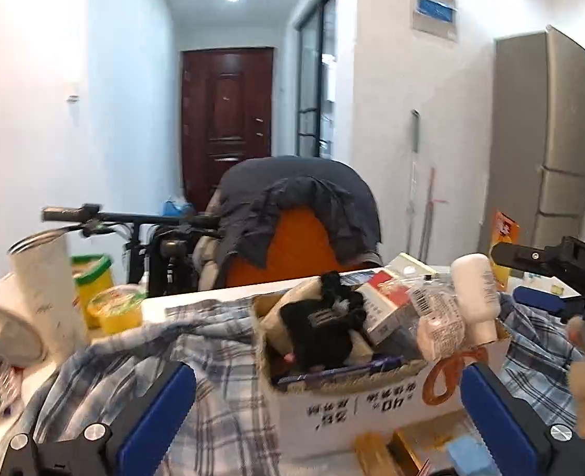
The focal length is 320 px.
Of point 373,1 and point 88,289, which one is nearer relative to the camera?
point 88,289

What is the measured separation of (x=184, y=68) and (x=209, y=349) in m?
4.125

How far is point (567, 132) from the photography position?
3.874 ft

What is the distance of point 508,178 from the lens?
155.1 cm

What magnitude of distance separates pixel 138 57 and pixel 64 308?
2199 mm

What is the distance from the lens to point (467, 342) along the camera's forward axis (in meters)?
0.235

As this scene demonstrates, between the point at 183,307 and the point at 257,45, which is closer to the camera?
the point at 183,307

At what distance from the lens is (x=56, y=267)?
292 mm

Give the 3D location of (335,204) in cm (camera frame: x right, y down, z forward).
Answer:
(10.8, -8.6, 79.7)

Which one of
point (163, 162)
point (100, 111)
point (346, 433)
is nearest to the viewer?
point (346, 433)

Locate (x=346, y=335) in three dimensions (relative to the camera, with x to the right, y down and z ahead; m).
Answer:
(0.044, 0.081, 0.255)

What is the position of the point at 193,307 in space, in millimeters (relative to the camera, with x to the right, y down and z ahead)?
(-155, 104, 472)

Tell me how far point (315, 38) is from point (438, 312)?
2724 millimetres

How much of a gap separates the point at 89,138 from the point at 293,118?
2321 mm

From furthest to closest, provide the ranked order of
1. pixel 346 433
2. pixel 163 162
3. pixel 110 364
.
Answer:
pixel 163 162 > pixel 110 364 > pixel 346 433

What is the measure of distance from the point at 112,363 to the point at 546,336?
0.560 meters

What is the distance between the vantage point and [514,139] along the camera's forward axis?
1.456 meters

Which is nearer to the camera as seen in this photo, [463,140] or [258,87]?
[463,140]

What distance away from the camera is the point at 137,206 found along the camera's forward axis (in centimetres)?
204.5

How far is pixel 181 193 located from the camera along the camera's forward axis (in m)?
3.904

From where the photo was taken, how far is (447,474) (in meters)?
0.149

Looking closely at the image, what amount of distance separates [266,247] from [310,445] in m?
0.574

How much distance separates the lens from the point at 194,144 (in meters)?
3.856
